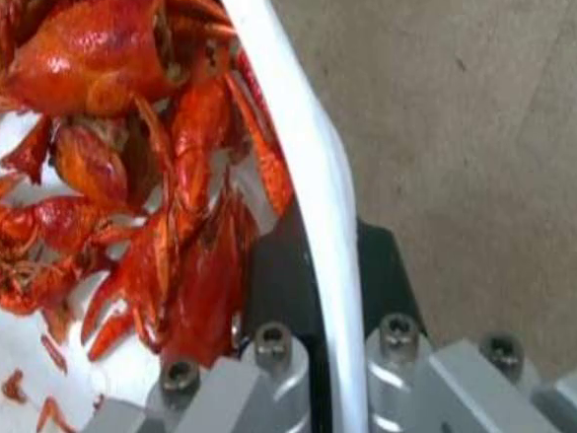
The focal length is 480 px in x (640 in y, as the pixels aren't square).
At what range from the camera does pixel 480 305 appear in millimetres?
738

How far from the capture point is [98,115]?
15.1 cm

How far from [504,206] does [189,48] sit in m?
0.658

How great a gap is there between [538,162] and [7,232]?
0.693 m

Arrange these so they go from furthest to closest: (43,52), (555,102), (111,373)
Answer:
1. (555,102)
2. (111,373)
3. (43,52)

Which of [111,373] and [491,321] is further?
[491,321]

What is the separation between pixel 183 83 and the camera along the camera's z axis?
5.89 inches

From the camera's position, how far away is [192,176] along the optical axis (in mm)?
146

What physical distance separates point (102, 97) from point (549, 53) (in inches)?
27.03

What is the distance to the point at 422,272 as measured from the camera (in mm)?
759

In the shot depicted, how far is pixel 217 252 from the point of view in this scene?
15.3 centimetres

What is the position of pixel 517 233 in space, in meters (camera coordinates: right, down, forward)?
(0.330, 0.018, 0.708)

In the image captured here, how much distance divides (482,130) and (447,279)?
17.6cm

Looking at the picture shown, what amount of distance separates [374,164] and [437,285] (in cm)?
17.0

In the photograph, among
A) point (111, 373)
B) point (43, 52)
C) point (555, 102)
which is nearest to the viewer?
point (43, 52)

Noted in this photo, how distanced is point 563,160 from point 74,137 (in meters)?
0.695

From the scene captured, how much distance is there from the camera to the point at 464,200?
726 millimetres

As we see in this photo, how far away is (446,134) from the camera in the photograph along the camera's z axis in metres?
0.721

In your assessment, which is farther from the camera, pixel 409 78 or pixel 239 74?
pixel 409 78

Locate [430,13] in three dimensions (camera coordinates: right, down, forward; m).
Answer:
(0.209, -0.225, 0.705)

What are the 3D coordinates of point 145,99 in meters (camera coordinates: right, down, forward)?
(-0.045, -0.027, 0.148)

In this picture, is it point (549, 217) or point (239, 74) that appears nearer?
point (239, 74)

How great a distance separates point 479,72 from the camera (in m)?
0.697
